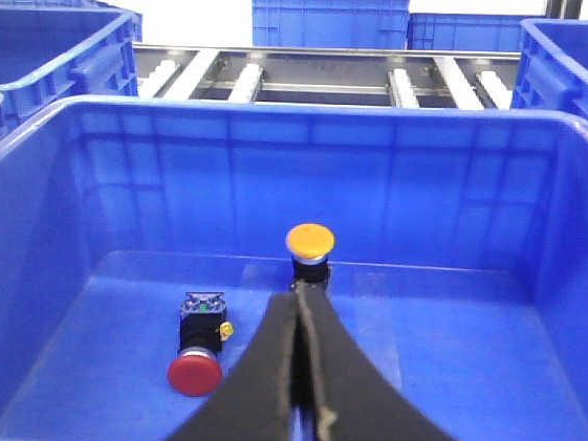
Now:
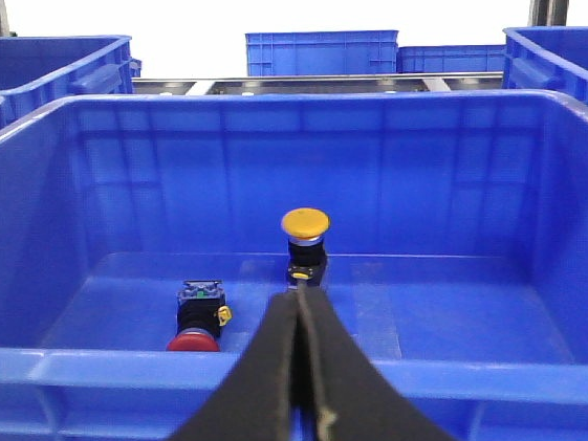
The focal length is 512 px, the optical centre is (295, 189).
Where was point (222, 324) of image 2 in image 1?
[224, 339]
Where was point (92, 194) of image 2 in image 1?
[94, 194]
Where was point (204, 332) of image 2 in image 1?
[206, 351]
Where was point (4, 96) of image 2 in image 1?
[3, 93]
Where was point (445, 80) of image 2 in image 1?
[457, 59]
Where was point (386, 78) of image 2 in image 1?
[395, 54]
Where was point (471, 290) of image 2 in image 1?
[472, 309]
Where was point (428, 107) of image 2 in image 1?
[441, 125]
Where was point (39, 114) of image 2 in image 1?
[40, 119]
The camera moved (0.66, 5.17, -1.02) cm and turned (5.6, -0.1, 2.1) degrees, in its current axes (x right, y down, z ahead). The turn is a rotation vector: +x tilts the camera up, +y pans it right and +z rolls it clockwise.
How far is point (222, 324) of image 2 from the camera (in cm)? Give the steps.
In image 1: (224, 339)
Lens distortion: small
Corrected for the turn = (224, 339) rotated by (-5.6, 0.1, -2.1) degrees = (229, 398)
Shift in y = 398 − 324 = 74 px
Pixels from centre = 398 − 189 = 209 px
Depth = (focal length × move down − pixels from centre × move ahead) ÷ shift = (512 × 5.17 − 209 × (-1.02)) ÷ 74 = (2647.04 − (-213.18)) ÷ 74 = 2860.22 ÷ 74 = 38.7 cm
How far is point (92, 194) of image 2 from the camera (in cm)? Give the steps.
In image 1: (94, 194)
Lens distortion: small
Corrected for the turn = (94, 194) rotated by (-5.6, 0.1, -2.1) degrees = (95, 252)
Shift in y = 252 − 194 = 58 px
Pixels from centre = 252 − 189 = 63 px
Depth = (focal length × move down − pixels from centre × move ahead) ÷ shift = (512 × 5.17 − 63 × (-1.02)) ÷ 58 = (2647.04 − (-64.26)) ÷ 58 = 2711.3 ÷ 58 = 46.7 cm
